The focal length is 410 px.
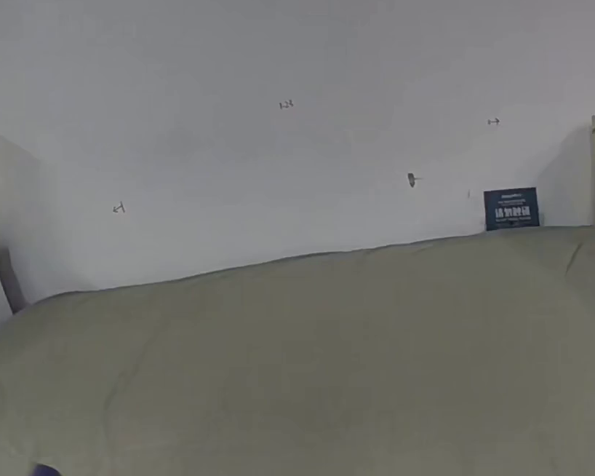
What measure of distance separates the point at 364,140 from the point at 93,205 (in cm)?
95.5

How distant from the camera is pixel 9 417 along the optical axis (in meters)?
0.613

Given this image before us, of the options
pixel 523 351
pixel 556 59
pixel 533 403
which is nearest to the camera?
pixel 533 403

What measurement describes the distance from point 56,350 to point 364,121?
1.038 meters

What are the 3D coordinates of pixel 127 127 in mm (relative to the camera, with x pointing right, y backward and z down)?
(-569, -1312, -383)

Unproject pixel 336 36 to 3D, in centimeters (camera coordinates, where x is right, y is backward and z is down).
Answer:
(9.8, -115.6, -60.4)

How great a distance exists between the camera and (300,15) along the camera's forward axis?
3.788 ft

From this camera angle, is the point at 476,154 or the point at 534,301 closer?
the point at 534,301

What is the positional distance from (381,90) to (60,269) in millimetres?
1324

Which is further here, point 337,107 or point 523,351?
point 337,107

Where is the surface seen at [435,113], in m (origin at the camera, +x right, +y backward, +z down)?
(0.396, -1.165, -0.384)

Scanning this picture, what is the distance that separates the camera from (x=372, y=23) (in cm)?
113.1

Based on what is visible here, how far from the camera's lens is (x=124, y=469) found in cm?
44.2

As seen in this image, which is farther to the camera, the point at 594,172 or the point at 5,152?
the point at 5,152

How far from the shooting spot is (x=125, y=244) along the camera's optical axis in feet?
4.624

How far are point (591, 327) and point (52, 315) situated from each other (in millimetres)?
1414

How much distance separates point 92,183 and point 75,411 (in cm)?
98.4

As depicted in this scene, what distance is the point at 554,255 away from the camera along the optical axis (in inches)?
32.90

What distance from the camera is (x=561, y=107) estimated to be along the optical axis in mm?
1086

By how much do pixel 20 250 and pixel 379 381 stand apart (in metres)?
1.599

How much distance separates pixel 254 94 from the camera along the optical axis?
123.1 centimetres

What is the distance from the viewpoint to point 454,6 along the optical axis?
3.536 ft

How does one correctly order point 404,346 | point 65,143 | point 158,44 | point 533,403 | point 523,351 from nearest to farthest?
point 533,403, point 523,351, point 404,346, point 158,44, point 65,143
